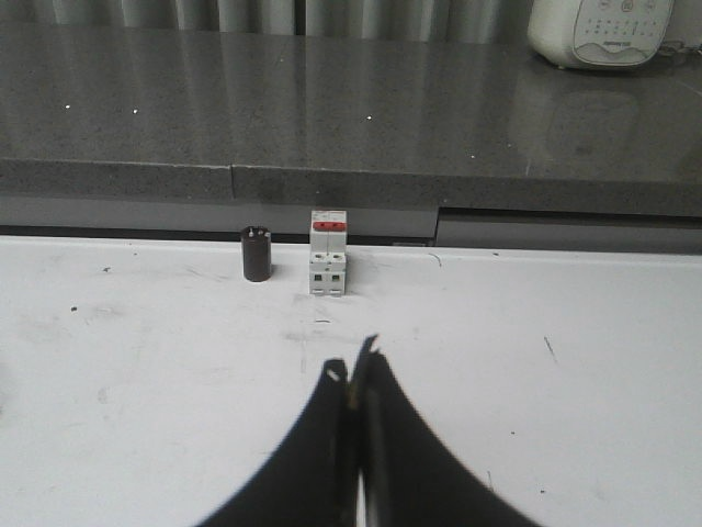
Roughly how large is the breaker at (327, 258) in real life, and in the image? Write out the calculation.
Actual span ≈ 8.3 cm
Edges: (327, 211), (327, 294)
Span in pixels = 294 - 211 = 83 px
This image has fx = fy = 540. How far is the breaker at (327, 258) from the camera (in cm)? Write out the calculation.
Depth = focal length × actual span / span in pixels = 540 × 8.3 / 83 = 54.0 cm
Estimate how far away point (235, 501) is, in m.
0.066
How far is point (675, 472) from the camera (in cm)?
38.7
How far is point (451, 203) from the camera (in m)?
0.583
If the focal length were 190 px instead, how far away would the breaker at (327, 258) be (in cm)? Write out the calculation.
Depth = focal length × actual span / span in pixels = 190 × 8.3 / 83 = 19.0 cm
